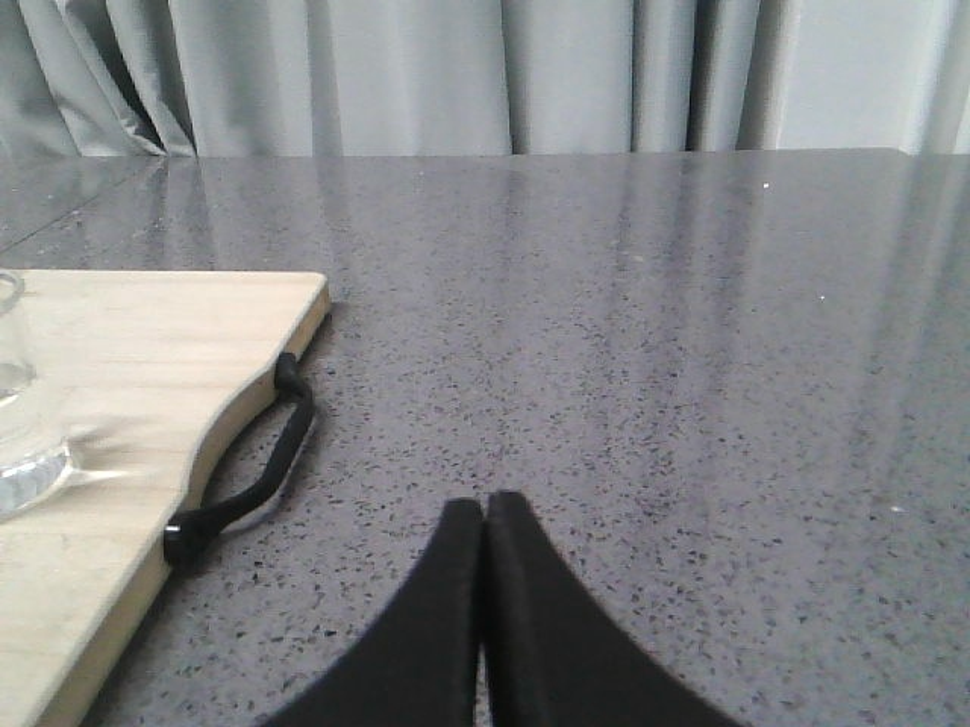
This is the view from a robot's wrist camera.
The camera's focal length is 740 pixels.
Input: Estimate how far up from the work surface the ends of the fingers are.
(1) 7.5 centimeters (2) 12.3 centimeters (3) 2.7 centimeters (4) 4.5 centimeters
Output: (1) 7.5 centimeters
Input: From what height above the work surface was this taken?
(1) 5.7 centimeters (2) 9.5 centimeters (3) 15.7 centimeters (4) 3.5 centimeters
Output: (3) 15.7 centimeters
